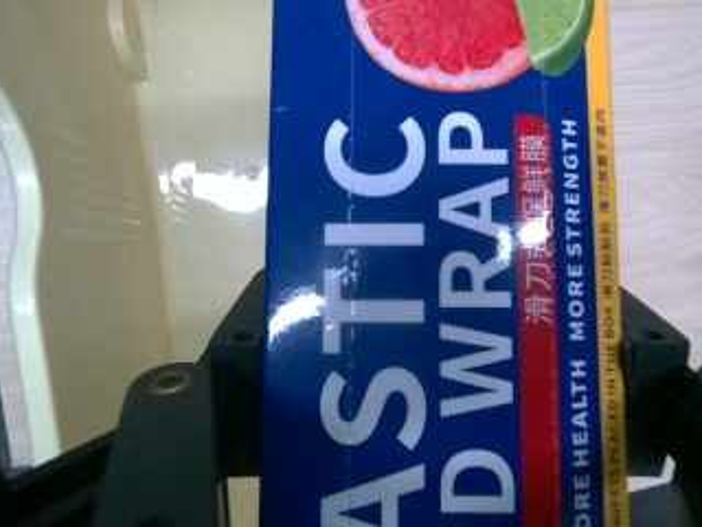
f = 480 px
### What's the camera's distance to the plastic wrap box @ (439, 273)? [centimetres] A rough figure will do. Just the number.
7

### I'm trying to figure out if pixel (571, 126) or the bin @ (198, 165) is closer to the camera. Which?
pixel (571, 126)

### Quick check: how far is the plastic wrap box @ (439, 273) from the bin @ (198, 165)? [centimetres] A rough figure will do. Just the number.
29

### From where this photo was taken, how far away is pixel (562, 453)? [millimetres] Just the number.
69

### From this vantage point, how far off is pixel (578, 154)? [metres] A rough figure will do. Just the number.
0.07

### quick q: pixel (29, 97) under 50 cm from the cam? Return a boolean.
True

